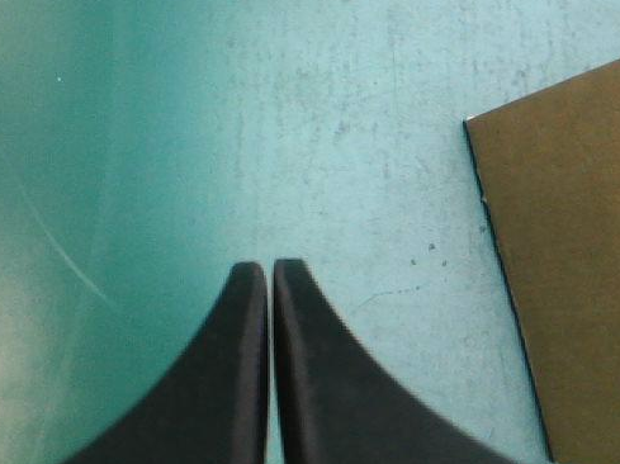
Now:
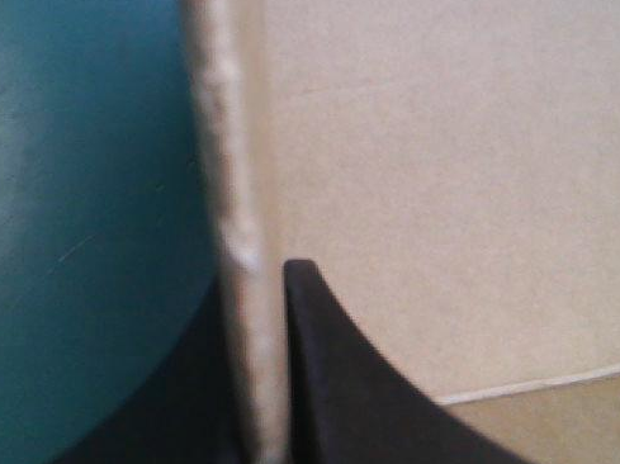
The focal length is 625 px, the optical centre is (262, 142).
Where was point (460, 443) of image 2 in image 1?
on the gripper
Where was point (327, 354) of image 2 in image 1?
on the gripper
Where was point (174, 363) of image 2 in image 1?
on the gripper
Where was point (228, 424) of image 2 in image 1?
on the gripper
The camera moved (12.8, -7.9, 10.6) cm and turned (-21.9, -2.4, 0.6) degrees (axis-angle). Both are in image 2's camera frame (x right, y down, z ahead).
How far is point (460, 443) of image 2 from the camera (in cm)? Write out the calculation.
Same point in image 1: it moves with the camera, so can't triangulate
Depth by eye: about 6.2 cm
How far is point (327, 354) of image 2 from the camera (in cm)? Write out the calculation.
Same point in image 1: it moves with the camera, so can't triangulate
Depth by eye: about 8.3 cm
